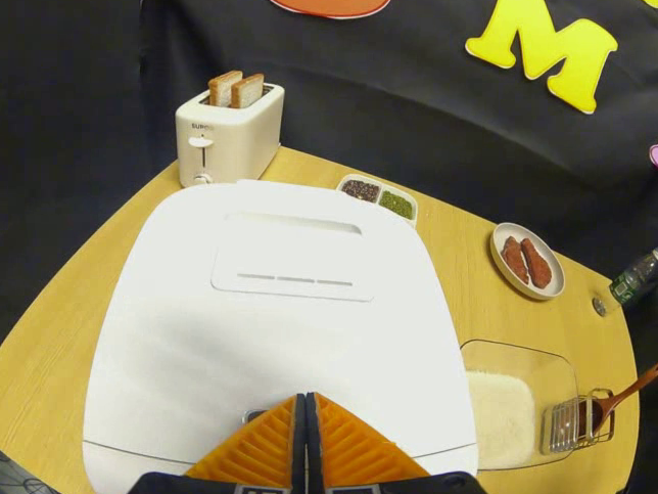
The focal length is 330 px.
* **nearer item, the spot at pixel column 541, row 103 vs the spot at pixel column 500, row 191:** the spot at pixel column 541, row 103
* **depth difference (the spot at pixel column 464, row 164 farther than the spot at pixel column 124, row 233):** 254 millimeters
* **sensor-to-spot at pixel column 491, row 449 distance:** 263 millimeters
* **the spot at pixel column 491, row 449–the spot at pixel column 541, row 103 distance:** 699 millimeters
